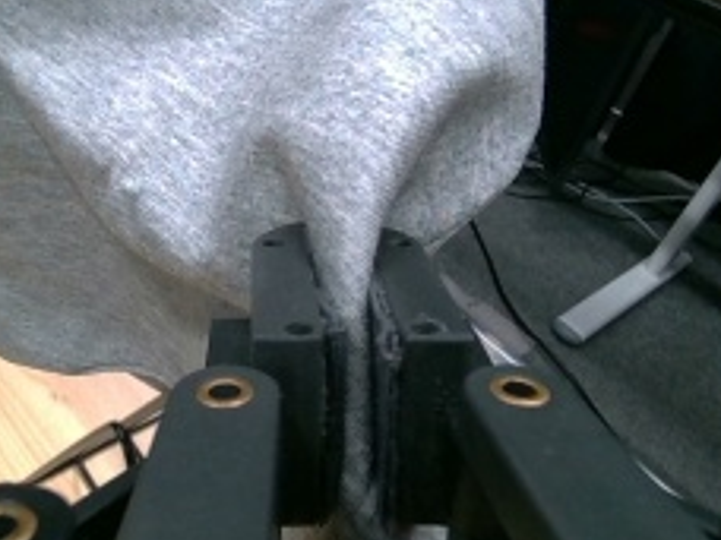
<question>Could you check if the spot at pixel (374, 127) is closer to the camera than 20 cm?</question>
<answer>Yes.</answer>
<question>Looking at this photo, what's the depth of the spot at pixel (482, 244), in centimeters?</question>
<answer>163.5 cm.</answer>
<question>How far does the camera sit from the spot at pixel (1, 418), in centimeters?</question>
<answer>38.0 cm.</answer>
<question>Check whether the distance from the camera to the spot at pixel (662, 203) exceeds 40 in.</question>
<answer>Yes.</answer>
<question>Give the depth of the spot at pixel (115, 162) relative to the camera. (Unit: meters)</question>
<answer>0.153 m.</answer>
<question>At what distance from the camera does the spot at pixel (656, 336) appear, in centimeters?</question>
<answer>155.5 cm.</answer>
